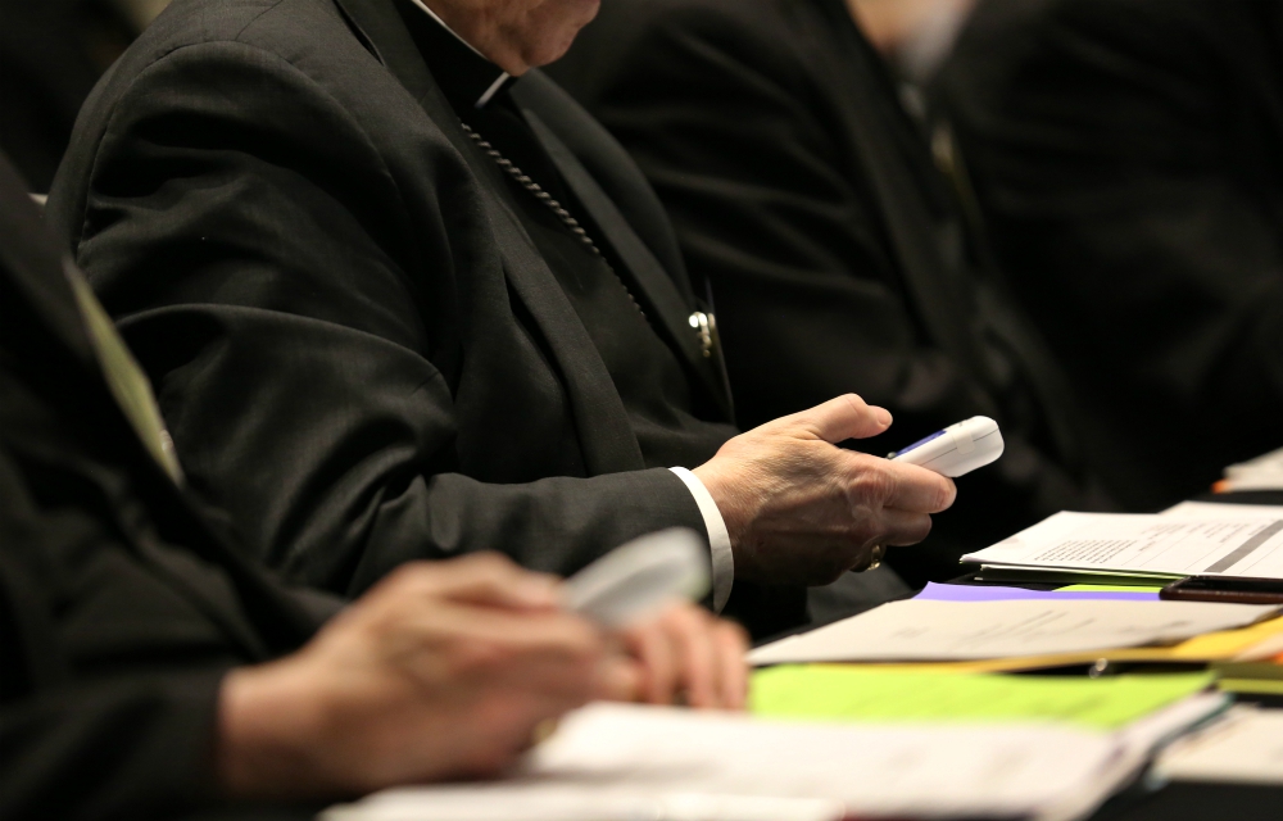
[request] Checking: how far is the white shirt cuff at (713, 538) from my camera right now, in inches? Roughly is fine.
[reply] 57 in
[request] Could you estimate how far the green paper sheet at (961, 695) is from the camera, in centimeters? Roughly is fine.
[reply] 112 cm
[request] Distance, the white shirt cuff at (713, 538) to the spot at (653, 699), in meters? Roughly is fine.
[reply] 0.33 m
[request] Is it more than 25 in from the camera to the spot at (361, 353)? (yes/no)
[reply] Yes
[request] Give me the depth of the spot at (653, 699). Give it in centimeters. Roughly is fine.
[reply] 113 cm
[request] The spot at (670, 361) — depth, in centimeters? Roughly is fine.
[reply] 173 cm
